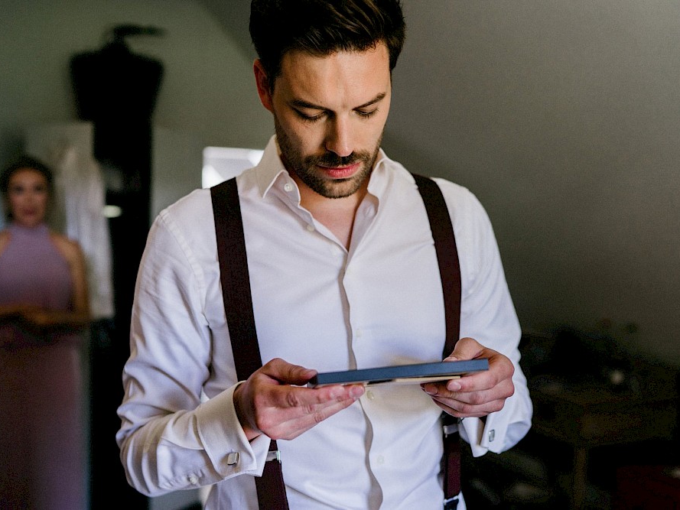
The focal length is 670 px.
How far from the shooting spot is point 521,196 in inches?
68.7

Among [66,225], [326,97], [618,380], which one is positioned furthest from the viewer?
[66,225]

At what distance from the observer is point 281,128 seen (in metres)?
1.23

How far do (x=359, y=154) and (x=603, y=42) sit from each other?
0.63 meters

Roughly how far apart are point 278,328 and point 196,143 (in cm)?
90

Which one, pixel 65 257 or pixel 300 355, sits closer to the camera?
pixel 300 355

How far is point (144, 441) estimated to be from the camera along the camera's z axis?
1177mm

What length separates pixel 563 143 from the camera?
1.58m

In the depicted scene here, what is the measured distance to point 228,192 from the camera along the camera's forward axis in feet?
4.31

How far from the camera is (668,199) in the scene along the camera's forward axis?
1416mm

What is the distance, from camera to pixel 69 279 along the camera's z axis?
6.24 ft

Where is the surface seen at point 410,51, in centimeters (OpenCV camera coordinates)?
(18, -52, 173)

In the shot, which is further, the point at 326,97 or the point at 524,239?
the point at 524,239

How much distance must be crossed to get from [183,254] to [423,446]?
0.59 meters

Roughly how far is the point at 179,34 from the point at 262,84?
2.61 ft

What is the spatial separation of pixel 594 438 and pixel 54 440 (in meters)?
1.46

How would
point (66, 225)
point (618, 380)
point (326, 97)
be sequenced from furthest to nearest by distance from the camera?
point (66, 225) > point (618, 380) > point (326, 97)

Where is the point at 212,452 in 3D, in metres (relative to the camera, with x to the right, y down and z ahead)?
(-0.21, 0.33, 1.11)

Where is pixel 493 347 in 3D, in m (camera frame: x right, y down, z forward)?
(0.32, 0.19, 1.39)

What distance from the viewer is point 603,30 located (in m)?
1.43

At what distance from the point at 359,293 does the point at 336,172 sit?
0.23 m

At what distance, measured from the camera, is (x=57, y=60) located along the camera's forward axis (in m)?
1.85
